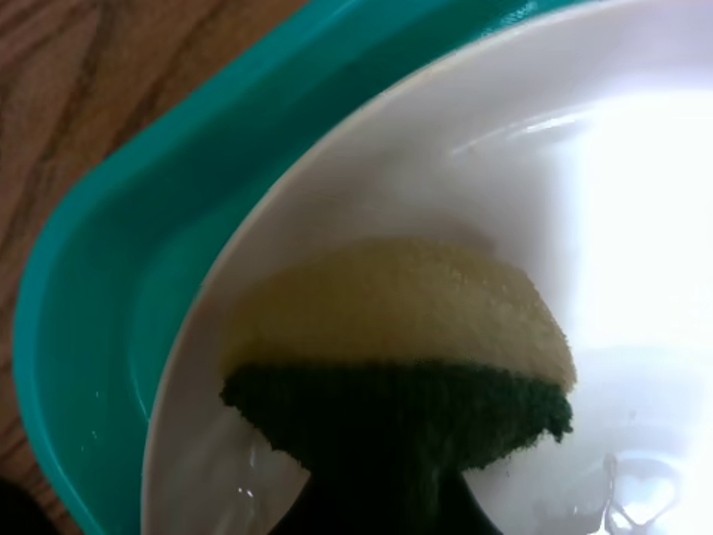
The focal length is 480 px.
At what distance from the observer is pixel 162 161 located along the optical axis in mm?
91

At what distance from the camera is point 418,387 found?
63 mm

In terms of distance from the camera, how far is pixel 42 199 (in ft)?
0.374

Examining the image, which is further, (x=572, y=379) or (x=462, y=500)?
(x=572, y=379)

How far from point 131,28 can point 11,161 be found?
0.042 m

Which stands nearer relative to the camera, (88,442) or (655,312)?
(655,312)

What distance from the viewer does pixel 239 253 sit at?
80mm

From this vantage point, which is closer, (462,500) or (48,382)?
(462,500)

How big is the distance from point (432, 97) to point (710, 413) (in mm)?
75

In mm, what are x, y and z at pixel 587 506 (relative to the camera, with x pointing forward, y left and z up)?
(91, -45, -46)

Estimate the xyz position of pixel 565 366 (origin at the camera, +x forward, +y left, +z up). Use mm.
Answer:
(82, -37, -17)

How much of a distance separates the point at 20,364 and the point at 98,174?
4.2cm

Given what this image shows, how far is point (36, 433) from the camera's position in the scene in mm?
101

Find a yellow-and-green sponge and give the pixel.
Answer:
(400,349)

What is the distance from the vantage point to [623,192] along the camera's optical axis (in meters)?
0.078

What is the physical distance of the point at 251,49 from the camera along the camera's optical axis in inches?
3.44

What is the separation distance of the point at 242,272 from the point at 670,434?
0.083 meters

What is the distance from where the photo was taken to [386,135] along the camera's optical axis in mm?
76
